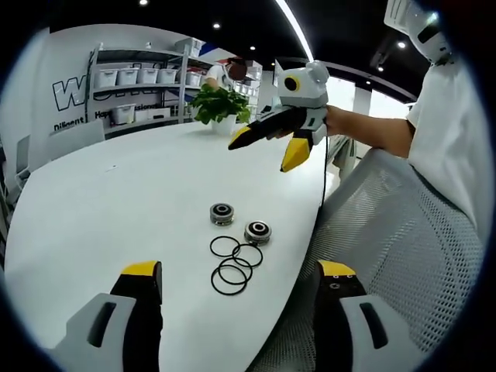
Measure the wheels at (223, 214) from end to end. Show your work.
Actual span ~ 3.8 cm
Edge pixels: (210, 214), (233, 214)
Apparent span = 233 - 210 = 23 px
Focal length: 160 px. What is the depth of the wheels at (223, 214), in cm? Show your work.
Distance = focal length * actual span / apparent span = 160 * 3.8 / 23 = 26.4 cm
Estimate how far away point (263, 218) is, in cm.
29.6
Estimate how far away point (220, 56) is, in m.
3.102
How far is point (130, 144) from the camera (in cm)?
65.5
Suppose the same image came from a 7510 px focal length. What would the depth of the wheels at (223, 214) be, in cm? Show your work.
Distance = focal length * actual span / apparent span = 7510 * 3.8 / 23 = 1240.8 cm
